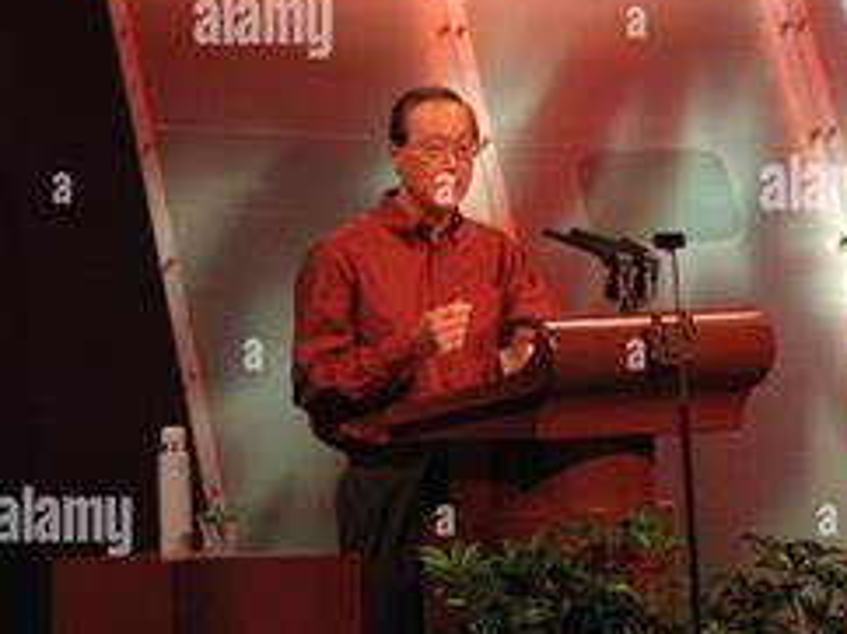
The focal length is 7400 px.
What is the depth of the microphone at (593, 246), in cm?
1476.6
